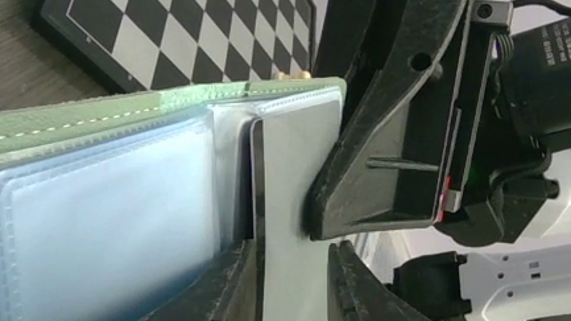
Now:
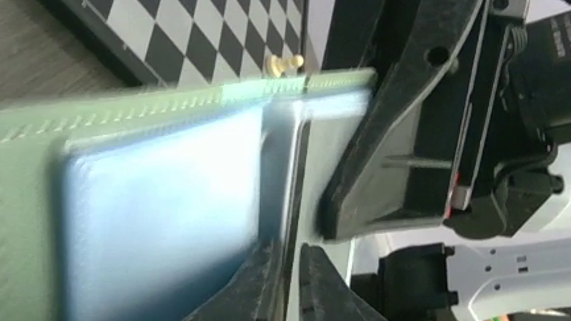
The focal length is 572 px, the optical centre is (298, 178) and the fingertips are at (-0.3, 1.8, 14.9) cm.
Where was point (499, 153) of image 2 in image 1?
[493, 161]
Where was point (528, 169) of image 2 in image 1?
[522, 176]
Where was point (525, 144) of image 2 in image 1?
[519, 151]
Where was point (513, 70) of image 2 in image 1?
[504, 78]
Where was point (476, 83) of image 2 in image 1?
[462, 89]
